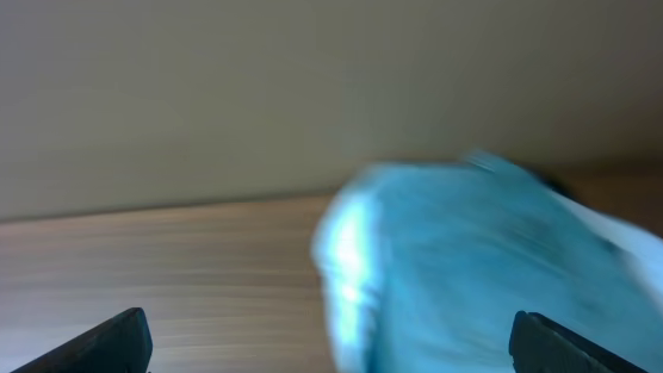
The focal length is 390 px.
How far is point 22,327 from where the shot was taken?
0.395m

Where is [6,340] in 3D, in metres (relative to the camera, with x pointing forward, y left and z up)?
(0.389, 0.324, -0.154)

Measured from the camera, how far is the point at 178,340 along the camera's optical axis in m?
0.370

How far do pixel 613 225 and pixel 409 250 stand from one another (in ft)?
0.654

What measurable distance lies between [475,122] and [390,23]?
152 mm

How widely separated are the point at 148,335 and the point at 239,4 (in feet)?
0.808

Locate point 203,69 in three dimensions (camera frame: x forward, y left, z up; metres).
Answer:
(0.319, 0.105, 0.096)

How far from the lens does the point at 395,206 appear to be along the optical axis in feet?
1.227

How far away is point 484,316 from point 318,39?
0.842 ft

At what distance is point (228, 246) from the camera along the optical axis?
428 millimetres

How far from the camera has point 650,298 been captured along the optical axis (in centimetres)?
31.0

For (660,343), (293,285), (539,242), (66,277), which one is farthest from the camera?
(66,277)

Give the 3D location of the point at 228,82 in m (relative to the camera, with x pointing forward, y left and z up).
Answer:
(0.332, 0.088, 0.089)

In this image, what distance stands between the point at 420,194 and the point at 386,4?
179 mm

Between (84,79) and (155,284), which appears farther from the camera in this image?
(155,284)

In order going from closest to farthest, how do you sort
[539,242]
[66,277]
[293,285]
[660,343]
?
1. [660,343]
2. [539,242]
3. [293,285]
4. [66,277]

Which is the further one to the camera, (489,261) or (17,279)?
(17,279)

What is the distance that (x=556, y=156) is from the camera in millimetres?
446

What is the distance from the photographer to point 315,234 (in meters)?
0.423

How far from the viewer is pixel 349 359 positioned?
1.087ft

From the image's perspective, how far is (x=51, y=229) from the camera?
0.465 m

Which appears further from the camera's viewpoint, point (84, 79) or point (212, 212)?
point (212, 212)

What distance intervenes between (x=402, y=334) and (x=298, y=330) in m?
0.107
